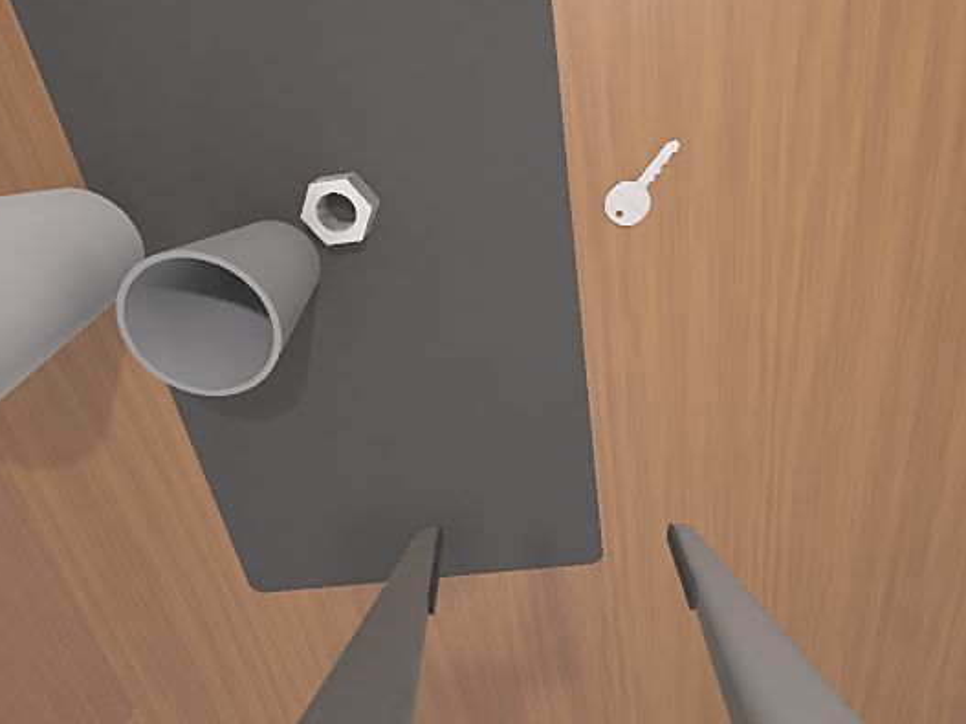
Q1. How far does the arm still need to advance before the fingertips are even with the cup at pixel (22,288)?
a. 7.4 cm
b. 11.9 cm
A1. b

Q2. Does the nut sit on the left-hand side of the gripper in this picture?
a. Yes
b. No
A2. a

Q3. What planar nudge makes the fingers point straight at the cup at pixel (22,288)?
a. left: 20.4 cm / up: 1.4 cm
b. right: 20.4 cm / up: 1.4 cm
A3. a

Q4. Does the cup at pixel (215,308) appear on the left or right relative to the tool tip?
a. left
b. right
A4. a

